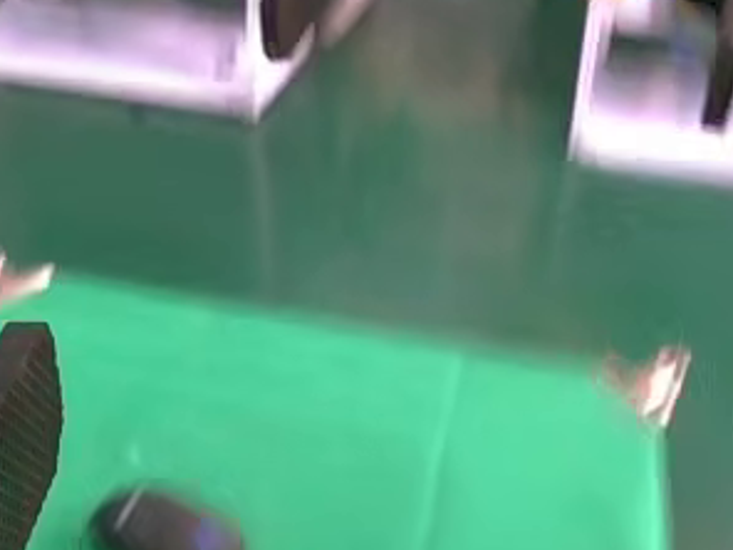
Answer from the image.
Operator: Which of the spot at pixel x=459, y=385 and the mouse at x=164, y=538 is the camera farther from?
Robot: spot at pixel x=459, y=385
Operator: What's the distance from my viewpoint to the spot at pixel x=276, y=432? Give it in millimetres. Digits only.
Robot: 772
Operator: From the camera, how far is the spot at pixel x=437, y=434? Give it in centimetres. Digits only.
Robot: 77.8
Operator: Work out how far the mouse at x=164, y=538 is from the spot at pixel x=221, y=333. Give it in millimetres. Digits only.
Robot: 227
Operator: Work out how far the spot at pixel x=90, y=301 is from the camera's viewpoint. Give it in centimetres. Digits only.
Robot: 88.5
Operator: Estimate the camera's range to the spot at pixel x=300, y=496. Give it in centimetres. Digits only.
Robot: 72.5
